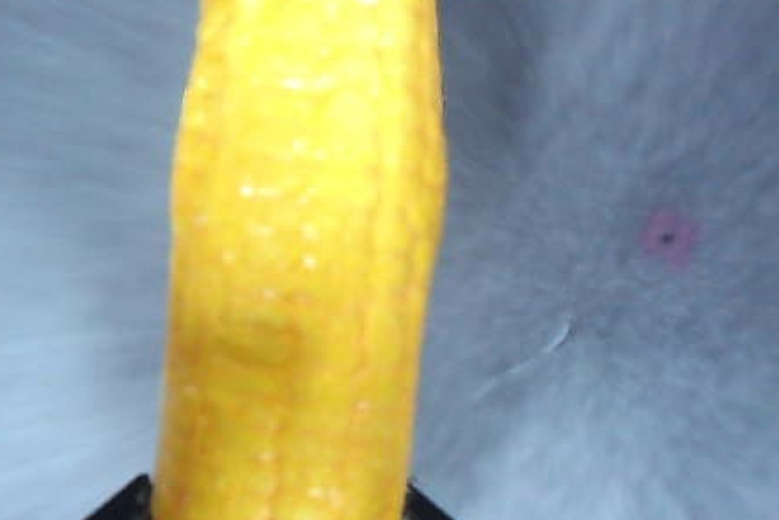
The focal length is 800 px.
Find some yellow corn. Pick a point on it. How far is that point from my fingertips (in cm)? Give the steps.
Where the fingertips would meet: pixel (277, 496), depth ≈ 13.4 cm
Yellow corn: pixel (309, 158), depth ≈ 10.1 cm
Forward = object depth - fingertip depth = 10.1 - 13.4 = -3.3 cm
Right of the fingertips ≈ 0.4 cm
Down from the fingertips ≈ -4.9 cm
Distance = √(forward² + right² + down²) = √((-3.3)² + 0.4² + (-4.9)²) = 5.9 cm
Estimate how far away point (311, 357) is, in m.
0.103
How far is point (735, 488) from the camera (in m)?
0.167
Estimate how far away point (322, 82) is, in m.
0.100
